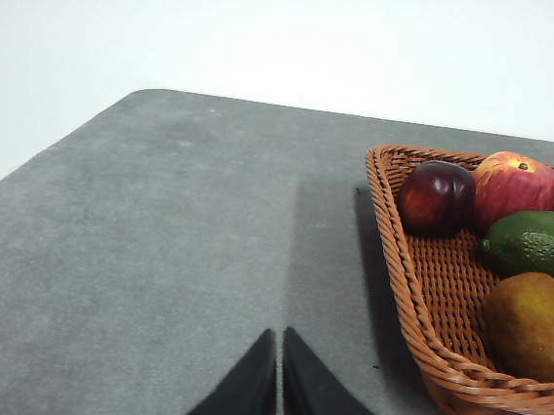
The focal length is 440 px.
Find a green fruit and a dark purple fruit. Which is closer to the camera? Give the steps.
Green fruit: pixel (535, 243), depth: about 31.9 cm
Dark purple fruit: pixel (436, 198), depth: about 36.0 cm
Compare the depths: 31.9 < 36.0
Closer to the camera: green fruit
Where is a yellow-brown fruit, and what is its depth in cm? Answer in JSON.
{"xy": [535, 327], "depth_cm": 24.3}
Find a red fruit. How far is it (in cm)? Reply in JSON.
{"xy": [514, 186], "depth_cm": 35.8}
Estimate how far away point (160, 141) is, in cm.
53.6
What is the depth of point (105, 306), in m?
0.289
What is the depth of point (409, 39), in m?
0.650
